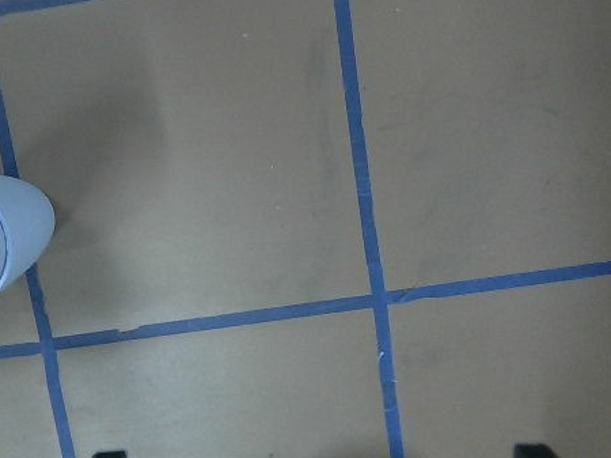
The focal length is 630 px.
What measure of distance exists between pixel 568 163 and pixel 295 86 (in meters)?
0.190

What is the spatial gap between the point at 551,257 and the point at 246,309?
0.215 meters

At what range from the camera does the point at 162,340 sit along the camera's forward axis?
0.452 metres

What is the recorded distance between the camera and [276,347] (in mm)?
454

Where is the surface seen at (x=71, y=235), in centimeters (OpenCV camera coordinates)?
(-16.5, 0.5, 43.8)

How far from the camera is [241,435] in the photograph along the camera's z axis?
465mm

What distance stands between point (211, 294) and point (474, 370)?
0.196m

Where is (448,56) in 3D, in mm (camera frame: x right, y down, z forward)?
(94, -113, 421)

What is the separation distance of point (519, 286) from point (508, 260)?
0.067 ft

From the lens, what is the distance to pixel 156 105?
42.3 cm

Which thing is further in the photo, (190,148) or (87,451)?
(87,451)

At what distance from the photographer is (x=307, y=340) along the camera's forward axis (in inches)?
17.84

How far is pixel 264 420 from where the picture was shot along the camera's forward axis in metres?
0.464

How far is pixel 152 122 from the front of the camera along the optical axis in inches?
16.74

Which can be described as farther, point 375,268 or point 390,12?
point 375,268

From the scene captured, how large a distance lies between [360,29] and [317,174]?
0.325ft

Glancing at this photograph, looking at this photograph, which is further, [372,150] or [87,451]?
[87,451]

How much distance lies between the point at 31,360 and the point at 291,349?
0.191 m

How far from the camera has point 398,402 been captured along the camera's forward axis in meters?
0.462

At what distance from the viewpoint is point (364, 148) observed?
0.431 meters

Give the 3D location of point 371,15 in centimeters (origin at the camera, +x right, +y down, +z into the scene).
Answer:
(4.3, -13.9, 41.6)
